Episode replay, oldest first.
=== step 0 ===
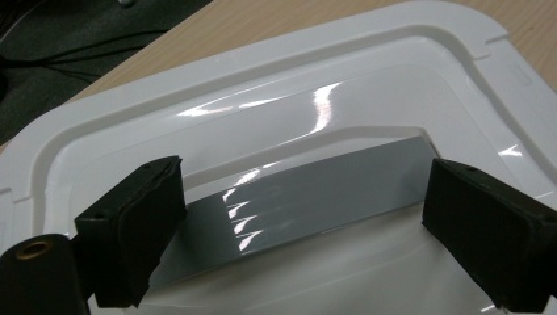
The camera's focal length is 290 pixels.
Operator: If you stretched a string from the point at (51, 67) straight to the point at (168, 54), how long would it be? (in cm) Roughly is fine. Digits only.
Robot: 132
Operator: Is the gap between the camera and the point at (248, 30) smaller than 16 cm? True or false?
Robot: False
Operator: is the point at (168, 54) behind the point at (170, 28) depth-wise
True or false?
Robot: False
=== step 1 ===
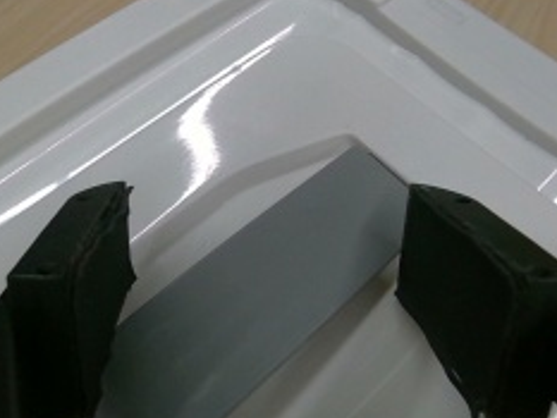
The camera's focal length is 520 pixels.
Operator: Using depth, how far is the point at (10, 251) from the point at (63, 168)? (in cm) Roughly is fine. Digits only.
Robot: 5
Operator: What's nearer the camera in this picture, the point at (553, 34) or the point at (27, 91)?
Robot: point at (27, 91)
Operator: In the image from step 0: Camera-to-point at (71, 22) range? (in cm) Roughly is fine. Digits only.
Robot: 138
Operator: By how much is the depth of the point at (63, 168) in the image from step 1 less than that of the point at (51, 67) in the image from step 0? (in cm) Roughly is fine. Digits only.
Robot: 102
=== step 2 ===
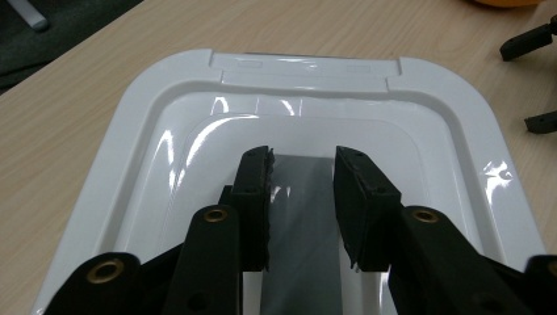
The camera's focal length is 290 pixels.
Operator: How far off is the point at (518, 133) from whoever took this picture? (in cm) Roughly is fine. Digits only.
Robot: 27
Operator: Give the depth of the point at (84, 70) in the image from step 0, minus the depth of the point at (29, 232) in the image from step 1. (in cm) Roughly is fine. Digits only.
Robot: 100
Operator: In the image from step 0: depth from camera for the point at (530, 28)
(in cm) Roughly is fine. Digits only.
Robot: 29
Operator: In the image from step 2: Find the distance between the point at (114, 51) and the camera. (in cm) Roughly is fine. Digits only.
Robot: 33
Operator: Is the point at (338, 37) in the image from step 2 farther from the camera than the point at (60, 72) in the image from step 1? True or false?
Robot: True
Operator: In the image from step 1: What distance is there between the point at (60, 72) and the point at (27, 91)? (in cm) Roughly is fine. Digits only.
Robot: 2
